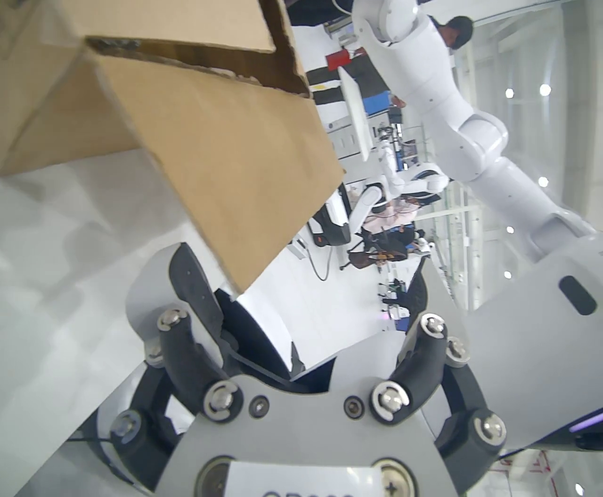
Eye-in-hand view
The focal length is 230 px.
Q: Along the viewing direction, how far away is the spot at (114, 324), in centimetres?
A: Approximately 20.2 cm.
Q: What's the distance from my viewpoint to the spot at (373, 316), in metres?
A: Approximately 3.957 m.
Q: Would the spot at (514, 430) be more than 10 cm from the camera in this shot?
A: Yes.
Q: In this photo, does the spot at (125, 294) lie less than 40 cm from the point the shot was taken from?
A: Yes.
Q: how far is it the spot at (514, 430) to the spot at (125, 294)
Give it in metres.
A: Approximately 0.500 m.
